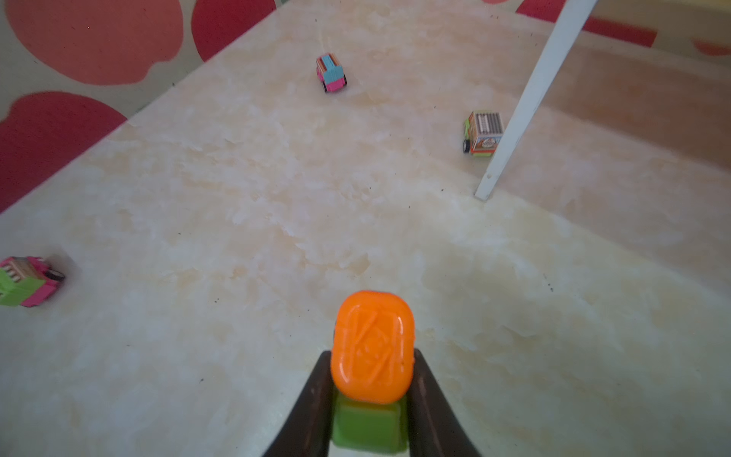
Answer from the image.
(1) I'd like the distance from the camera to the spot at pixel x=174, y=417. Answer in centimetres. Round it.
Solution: About 19 centimetres.
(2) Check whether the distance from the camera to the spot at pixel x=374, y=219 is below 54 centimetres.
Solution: yep
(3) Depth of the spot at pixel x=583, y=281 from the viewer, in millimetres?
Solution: Roughly 212 millimetres.
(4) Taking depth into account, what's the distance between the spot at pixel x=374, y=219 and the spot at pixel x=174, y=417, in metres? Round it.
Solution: Around 0.21 metres, point to point.
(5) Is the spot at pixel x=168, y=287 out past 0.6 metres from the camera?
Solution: nope
